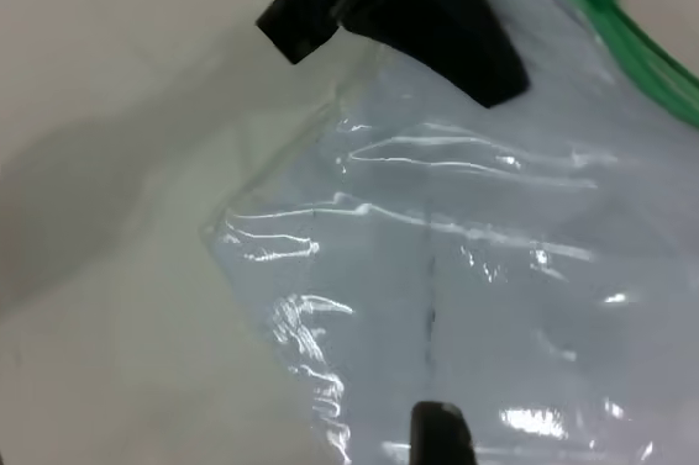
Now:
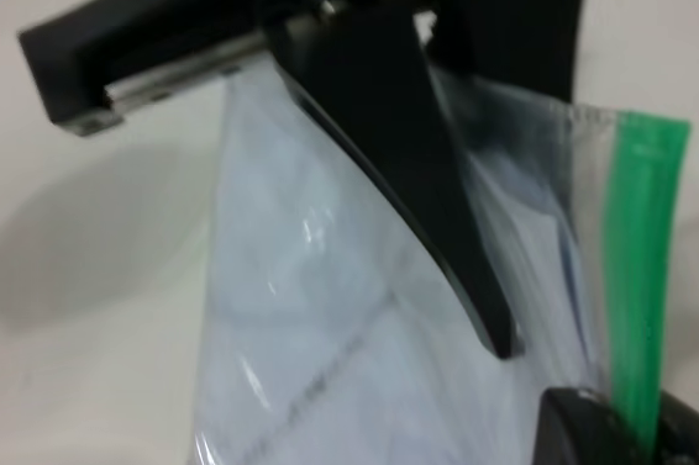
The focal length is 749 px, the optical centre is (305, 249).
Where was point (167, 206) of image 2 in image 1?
[121, 191]
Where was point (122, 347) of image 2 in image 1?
[116, 315]
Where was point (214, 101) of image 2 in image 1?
[138, 95]
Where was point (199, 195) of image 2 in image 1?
[149, 175]
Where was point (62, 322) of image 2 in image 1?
[50, 311]
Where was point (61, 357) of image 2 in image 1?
[59, 339]
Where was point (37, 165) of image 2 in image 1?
out of view
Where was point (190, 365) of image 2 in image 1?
[184, 311]
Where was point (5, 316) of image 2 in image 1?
out of view
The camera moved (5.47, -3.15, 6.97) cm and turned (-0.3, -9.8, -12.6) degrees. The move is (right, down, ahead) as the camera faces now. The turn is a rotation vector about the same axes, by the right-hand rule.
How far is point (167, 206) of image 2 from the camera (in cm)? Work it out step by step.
Match in image 1: (121, 191)
Lens distortion: small
Corrected for the turn = (121, 191) rotated by (0.3, 9.8, 12.6) degrees = (268, 165)
Shift in x = 268 - 167 = 101 px
Pixels from centre = 268 - 305 = -37 px
Depth = (focal length × move right - pixels from centre × move ahead) / shift = (749 × 5.47 - (-37) × 6.97) / 101 = (4097.03 - (-257.89)) / 101 = 4354.92 / 101 = 43.1 cm
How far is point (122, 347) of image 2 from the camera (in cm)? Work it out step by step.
Match in image 1: (116, 315)
Lens distortion: small
Corrected for the turn = (116, 315) rotated by (0.3, 9.8, 12.6) degrees = (238, 281)
Shift in x = 238 - 122 = 116 px
Pixels from centre = 238 - 305 = -67 px
Depth = (focal length × move right - pixels from centre × move ahead) / shift = (749 × 5.47 - (-67) × 6.97) / 116 = (4097.03 - (-466.99)) / 116 = 4564.02 / 116 = 39.3 cm
